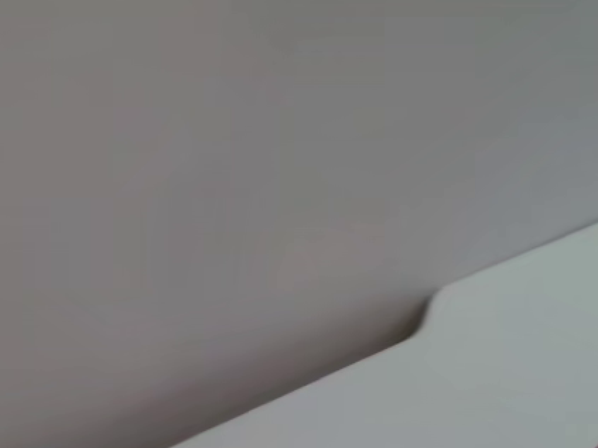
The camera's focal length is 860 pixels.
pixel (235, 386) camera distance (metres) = 0.430
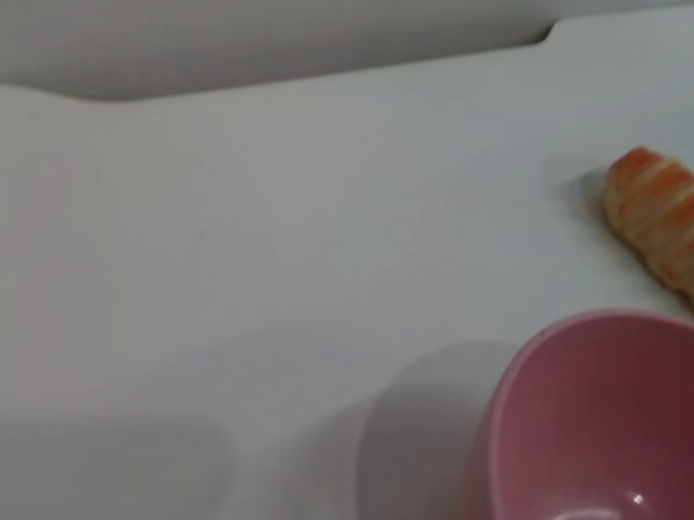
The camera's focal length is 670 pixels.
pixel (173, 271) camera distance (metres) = 0.277
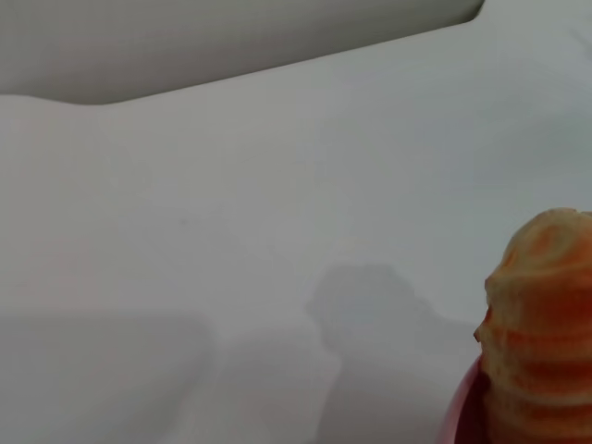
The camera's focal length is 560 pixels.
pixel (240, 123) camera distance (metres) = 0.337
